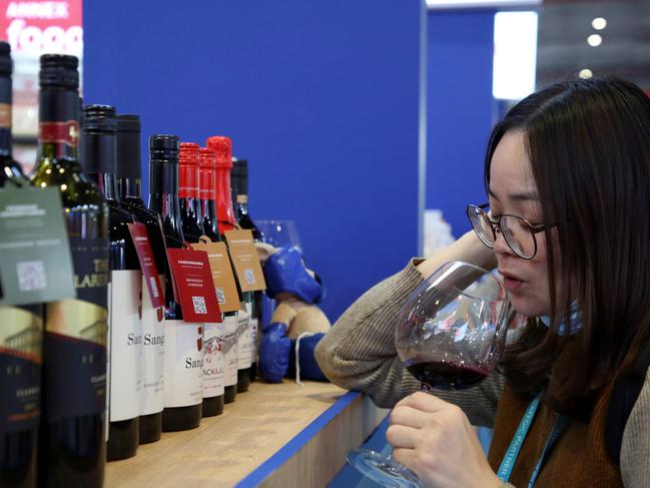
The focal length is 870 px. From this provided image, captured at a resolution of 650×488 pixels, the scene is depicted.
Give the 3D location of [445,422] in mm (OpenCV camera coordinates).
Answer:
(150, 223, 1081)

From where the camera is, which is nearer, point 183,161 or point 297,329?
point 183,161

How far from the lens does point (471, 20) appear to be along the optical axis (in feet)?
21.8

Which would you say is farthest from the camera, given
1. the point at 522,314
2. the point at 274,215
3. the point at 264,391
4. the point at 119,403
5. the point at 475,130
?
the point at 475,130

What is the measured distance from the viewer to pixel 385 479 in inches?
44.0

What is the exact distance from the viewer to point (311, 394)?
151 centimetres

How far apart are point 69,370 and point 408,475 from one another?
22.3 inches

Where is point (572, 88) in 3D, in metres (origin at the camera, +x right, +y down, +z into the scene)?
(0.35, -0.22, 1.23)

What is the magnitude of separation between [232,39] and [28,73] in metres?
2.32

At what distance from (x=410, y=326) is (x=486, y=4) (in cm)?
578

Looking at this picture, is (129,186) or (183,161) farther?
(183,161)

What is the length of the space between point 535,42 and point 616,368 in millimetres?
6240

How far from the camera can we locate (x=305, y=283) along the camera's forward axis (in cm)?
170

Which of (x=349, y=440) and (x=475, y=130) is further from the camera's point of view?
(x=475, y=130)

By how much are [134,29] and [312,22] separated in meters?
0.46

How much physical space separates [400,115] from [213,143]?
2.41 ft

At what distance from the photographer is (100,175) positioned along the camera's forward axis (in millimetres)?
958

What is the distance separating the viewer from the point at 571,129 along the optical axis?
3.87 ft

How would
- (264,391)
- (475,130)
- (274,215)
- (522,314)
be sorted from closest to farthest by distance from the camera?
1. (522,314)
2. (264,391)
3. (274,215)
4. (475,130)

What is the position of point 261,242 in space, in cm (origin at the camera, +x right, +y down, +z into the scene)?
(-12, 0, 167)

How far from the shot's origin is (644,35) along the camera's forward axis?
6846mm

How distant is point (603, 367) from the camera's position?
3.91 feet

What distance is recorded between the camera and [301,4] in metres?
2.09
